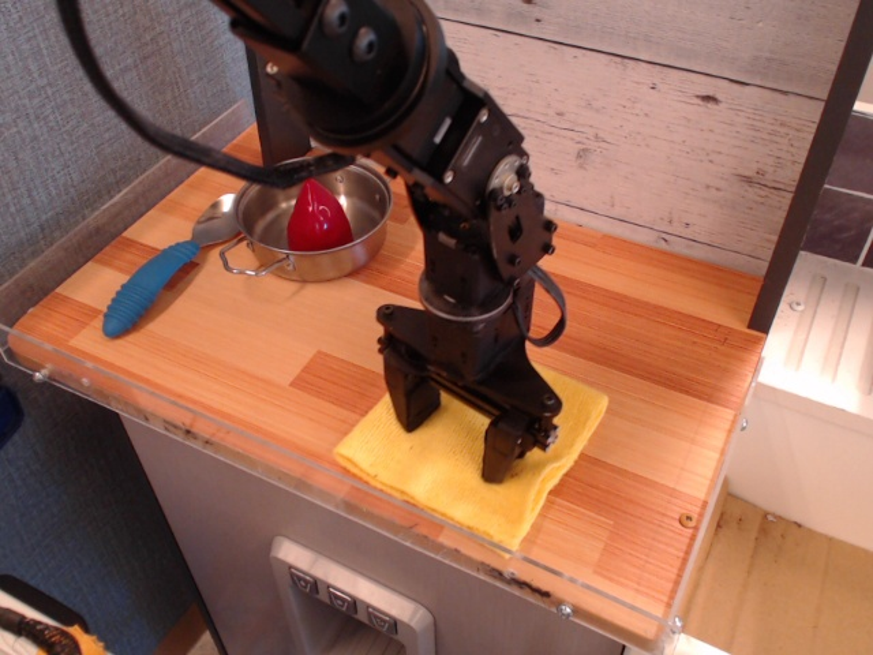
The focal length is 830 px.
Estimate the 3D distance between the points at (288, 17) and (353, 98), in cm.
2.9
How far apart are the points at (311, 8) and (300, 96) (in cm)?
3.9
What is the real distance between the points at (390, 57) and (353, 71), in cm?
1.3
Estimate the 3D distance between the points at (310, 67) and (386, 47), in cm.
2.3
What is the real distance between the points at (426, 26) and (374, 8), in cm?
2.0
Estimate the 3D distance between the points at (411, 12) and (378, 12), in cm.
1.3
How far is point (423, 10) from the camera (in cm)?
21.9
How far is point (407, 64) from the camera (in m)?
0.215
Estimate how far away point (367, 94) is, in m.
0.213
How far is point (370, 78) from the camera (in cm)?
21.1
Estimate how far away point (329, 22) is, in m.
0.192
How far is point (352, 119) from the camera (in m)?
0.219
